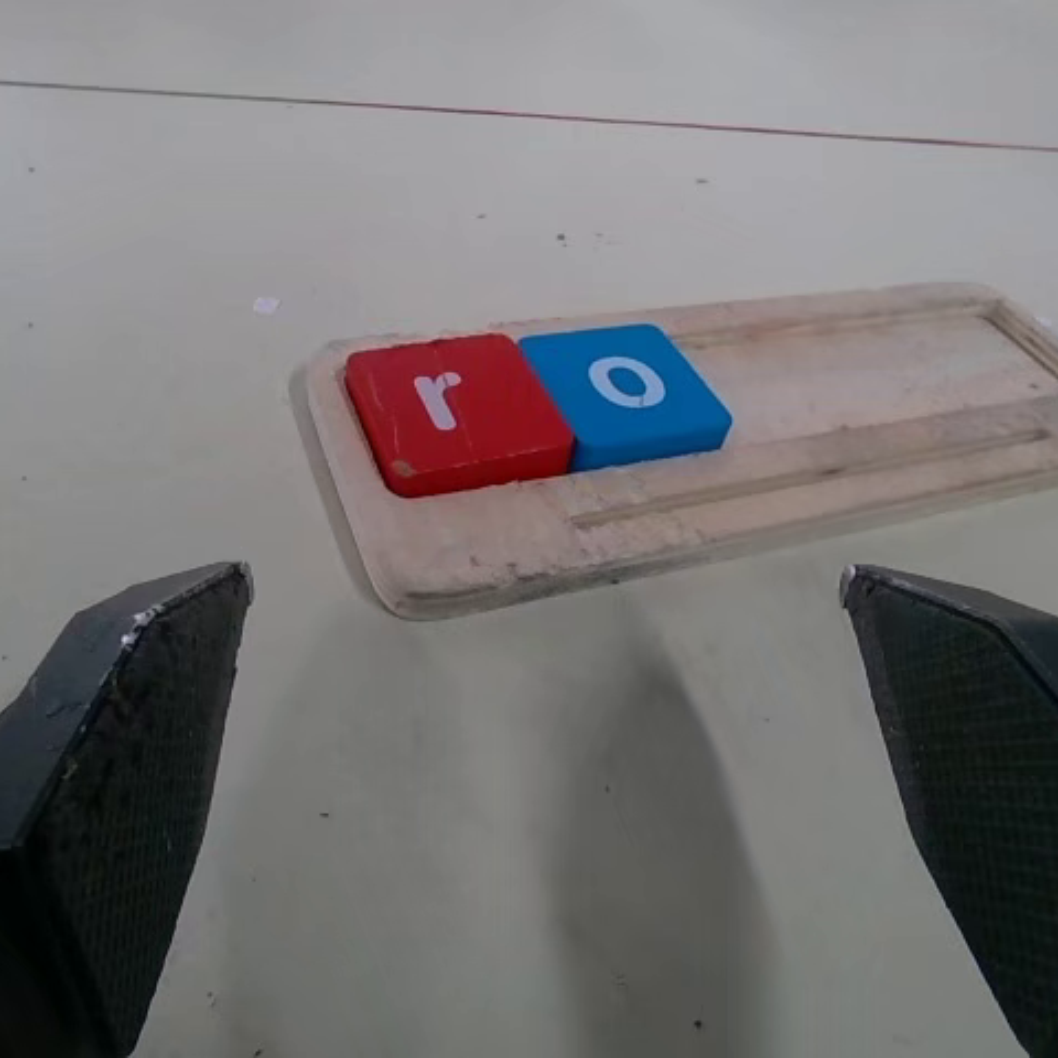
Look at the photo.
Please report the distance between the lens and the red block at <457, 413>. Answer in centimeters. Around 14.2 centimeters
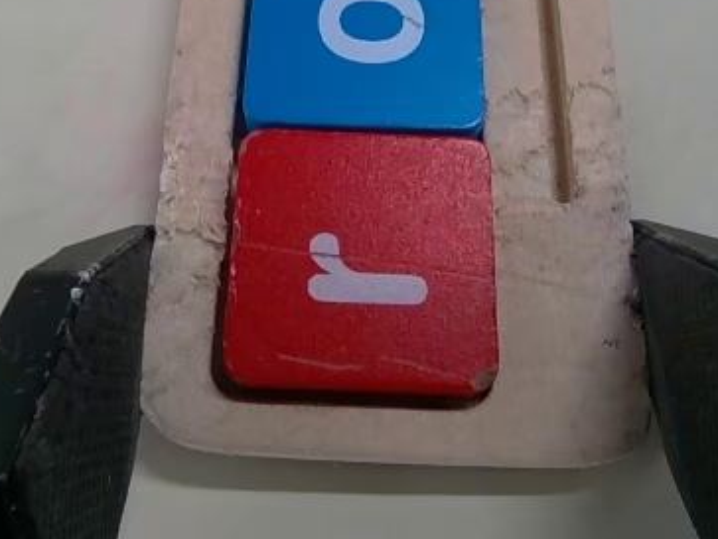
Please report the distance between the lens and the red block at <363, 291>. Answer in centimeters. Around 9.4 centimeters
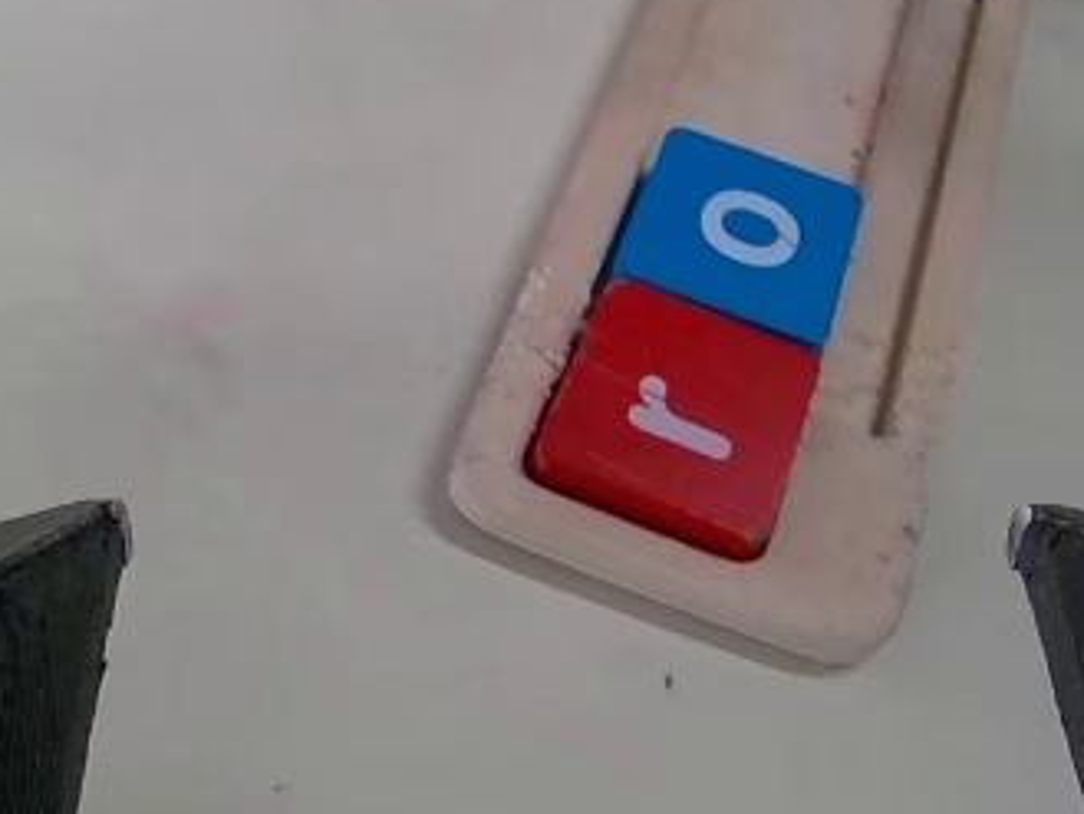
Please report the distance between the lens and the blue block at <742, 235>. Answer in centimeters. Around 17.3 centimeters
